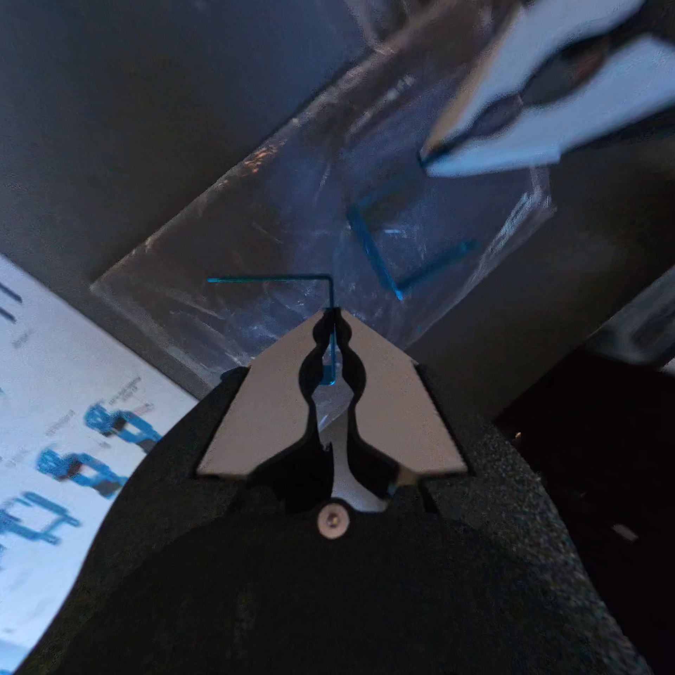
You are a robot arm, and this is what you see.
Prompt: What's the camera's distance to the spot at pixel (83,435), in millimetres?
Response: Roughly 185 mm.

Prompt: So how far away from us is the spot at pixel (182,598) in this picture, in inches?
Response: The camera is 1.7 in from the spot at pixel (182,598).

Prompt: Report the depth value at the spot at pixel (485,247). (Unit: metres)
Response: I'd estimate 0.233 m.

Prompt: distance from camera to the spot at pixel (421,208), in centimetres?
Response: Looks like 21.1 cm.

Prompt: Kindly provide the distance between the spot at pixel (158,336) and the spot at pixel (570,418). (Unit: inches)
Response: Around 17.2 in.

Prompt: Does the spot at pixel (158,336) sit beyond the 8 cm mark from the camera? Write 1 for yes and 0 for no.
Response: 1

